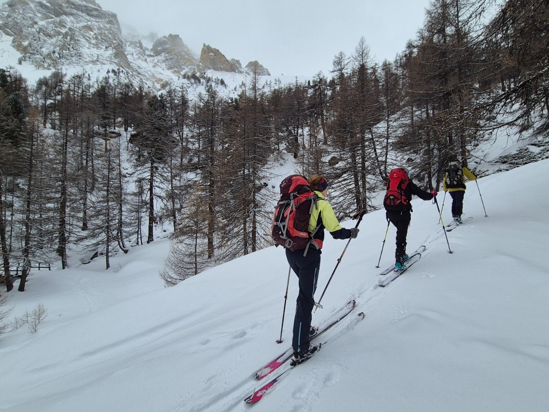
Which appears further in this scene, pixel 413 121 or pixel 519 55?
pixel 413 121

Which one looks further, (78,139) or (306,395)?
(78,139)

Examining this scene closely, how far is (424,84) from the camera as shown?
50.3 ft

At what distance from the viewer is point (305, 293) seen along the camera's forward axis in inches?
127

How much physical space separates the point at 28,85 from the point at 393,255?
321 feet

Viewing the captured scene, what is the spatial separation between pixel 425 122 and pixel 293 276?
5.43m

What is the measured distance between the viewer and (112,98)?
5233 centimetres

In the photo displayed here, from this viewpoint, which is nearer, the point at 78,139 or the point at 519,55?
the point at 519,55

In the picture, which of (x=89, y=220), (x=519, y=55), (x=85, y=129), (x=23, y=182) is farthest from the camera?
(x=85, y=129)

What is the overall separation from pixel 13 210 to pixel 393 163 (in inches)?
1078

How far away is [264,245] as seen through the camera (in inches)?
750

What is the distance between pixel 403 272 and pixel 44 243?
2656 centimetres

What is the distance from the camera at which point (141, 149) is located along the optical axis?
90.8ft

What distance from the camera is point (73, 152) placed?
26.6 meters

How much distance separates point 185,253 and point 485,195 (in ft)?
53.5

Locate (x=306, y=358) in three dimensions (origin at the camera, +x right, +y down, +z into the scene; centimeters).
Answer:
(40, 187, 322)

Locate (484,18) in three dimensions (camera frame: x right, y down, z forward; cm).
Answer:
(448, -399, 535)

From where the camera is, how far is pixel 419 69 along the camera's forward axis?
15666 millimetres

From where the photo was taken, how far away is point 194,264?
57.3 feet

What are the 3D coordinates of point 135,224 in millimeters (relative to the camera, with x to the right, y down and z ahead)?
(-13989, 1857, 27634)

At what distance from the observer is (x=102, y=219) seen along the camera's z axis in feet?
81.0

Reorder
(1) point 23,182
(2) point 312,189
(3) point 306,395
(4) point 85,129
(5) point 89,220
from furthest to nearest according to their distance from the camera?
(4) point 85,129
(5) point 89,220
(1) point 23,182
(2) point 312,189
(3) point 306,395

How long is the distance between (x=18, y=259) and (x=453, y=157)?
27409 mm
